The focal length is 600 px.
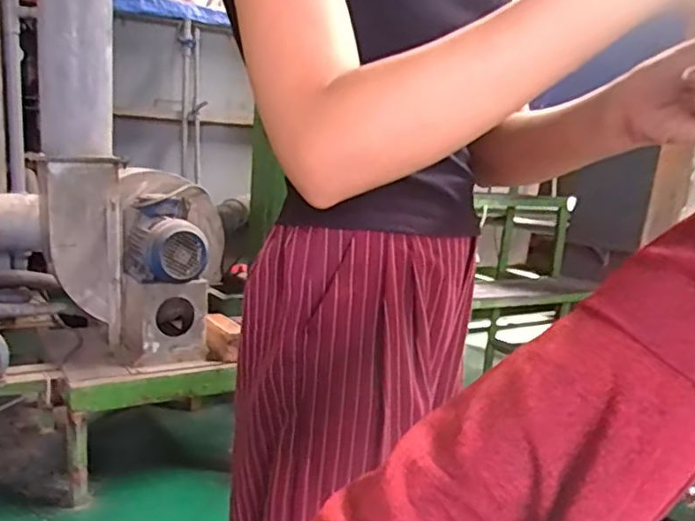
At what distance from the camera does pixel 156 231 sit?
5.087ft

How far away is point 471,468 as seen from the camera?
0.222 metres

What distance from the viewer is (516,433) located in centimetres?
22.5

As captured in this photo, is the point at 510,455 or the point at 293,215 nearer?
the point at 510,455

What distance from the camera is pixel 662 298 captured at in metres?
0.230

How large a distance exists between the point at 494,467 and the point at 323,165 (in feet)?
0.769

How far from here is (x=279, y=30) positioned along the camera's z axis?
42.9 centimetres

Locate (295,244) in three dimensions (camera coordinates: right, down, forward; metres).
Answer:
(-0.048, -0.014, 0.536)

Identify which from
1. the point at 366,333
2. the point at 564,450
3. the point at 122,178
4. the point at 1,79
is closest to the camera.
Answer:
the point at 564,450

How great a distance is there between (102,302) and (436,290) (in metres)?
1.416

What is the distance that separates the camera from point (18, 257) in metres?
2.022

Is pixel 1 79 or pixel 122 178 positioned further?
pixel 1 79

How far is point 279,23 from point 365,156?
0.118 meters

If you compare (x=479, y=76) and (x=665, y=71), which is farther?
(x=665, y=71)

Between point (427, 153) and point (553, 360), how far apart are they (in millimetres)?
204

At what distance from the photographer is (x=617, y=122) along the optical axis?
45.5 cm

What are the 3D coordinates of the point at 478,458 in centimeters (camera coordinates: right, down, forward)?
(4.7, 7.3, 22.4)

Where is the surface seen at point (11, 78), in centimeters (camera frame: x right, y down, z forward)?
(-118.4, -64.4, 202.9)

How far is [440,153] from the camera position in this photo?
41.0 centimetres

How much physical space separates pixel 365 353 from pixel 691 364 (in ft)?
1.050

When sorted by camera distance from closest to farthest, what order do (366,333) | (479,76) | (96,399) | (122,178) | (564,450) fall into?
(564,450), (479,76), (366,333), (96,399), (122,178)

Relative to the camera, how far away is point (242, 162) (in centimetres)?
280.5

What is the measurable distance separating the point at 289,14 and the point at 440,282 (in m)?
0.258
